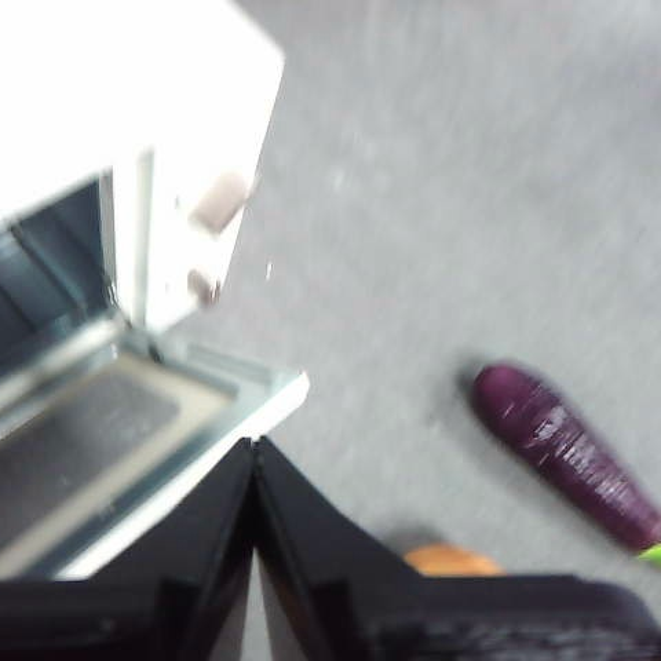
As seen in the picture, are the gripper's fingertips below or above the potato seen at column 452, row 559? above
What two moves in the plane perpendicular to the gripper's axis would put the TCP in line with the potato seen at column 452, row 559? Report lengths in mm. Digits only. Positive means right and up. (106, -162)
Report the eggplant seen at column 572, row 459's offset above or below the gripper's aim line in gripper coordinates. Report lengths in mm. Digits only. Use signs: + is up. -141
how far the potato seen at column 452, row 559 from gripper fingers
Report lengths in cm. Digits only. 25.6
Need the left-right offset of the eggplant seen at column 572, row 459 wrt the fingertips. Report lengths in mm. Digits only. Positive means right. 198
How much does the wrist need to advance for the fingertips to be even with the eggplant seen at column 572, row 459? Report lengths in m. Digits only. 0.235
